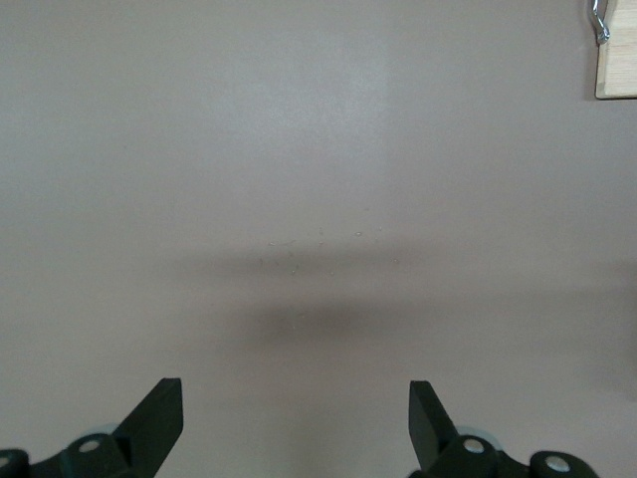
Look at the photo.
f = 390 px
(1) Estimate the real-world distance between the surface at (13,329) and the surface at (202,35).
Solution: 45.0 cm.
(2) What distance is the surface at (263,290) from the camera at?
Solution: 50.0 cm.
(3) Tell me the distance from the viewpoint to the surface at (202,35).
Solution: 43.6 cm.
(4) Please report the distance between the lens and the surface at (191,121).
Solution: 45.5 cm.
